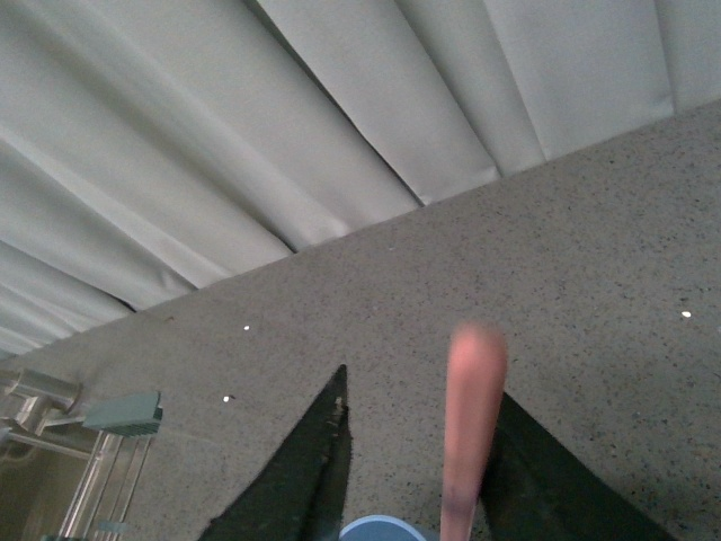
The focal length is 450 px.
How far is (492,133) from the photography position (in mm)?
391

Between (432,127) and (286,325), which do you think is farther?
(286,325)

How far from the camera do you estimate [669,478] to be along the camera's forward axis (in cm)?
23.6

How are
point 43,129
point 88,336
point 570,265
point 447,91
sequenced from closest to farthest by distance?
point 570,265, point 447,91, point 43,129, point 88,336

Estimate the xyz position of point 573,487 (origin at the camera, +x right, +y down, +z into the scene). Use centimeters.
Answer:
(3.1, 3.0, 6.4)

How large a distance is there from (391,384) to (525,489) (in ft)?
1.005

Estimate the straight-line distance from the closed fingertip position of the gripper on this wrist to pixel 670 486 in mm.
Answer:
223

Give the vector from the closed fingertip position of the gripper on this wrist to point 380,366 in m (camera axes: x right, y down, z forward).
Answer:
(0.009, 0.056, 0.289)

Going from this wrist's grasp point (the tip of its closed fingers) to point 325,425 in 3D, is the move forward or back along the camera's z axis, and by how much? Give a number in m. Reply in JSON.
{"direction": "back", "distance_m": 0.023}

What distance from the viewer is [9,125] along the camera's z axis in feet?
1.364

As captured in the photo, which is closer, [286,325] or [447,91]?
[447,91]

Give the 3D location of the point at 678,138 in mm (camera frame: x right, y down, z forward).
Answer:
(236, -102, 329)

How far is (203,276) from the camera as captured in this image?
2.034 feet

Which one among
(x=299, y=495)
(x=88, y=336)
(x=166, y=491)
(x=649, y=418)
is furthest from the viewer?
(x=88, y=336)

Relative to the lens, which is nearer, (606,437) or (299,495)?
(299,495)

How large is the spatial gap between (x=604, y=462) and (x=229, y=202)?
432mm

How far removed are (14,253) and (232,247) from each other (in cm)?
33.9

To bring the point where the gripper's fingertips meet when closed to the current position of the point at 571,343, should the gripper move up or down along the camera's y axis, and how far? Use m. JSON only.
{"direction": "down", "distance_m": 0.023}

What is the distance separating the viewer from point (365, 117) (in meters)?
0.358

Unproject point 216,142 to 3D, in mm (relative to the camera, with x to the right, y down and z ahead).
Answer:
(-141, -130, 437)

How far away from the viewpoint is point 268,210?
0.521 meters

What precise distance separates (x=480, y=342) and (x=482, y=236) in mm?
343

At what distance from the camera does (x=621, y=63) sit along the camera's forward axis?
311 millimetres

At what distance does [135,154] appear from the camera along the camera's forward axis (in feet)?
1.485

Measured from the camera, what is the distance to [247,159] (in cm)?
44.4

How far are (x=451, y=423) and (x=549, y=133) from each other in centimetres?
35.4

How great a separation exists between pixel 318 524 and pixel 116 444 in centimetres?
62.4
